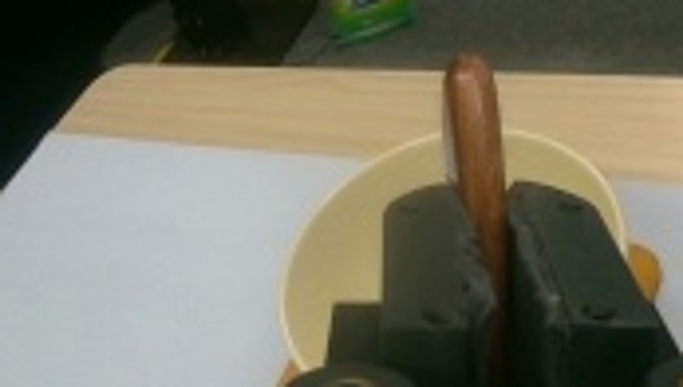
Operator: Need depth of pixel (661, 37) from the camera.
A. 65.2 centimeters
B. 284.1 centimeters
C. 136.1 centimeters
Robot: C
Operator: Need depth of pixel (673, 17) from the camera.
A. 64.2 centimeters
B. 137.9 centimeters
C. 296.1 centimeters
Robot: B
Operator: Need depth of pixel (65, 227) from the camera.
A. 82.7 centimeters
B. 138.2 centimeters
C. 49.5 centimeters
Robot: C
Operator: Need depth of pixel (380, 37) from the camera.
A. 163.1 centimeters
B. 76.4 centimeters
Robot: A
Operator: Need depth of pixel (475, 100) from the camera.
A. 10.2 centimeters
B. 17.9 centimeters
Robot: A
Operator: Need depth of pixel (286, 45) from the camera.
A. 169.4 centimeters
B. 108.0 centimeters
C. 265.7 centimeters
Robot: A
